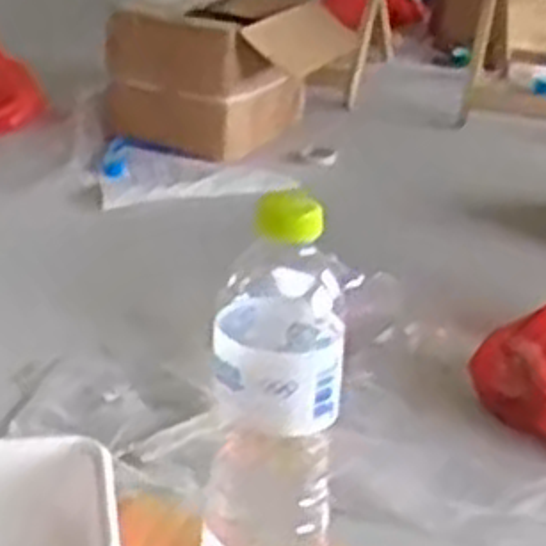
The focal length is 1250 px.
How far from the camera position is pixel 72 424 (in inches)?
76.72

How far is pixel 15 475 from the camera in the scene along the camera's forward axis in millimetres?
781

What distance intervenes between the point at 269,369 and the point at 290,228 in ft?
0.244

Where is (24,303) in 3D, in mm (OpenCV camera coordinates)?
(-449, 55, 2233)

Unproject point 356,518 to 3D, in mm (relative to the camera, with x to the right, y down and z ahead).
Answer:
(123, 362, 1845)

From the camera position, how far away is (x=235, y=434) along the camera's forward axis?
68.7 centimetres

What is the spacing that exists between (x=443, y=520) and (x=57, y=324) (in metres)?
0.800

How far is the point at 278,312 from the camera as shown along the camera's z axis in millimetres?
706

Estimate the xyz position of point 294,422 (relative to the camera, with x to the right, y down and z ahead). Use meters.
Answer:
(0.011, 0.079, 0.664)

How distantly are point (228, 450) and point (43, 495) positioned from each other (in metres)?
0.154

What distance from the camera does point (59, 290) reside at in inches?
85.91

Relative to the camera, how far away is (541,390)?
191.4 centimetres

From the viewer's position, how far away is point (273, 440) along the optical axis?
0.683 meters

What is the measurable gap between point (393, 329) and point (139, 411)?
532 mm

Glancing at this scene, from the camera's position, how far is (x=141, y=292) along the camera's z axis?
2.077 metres

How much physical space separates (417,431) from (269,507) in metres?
1.335

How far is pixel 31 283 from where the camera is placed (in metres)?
2.218
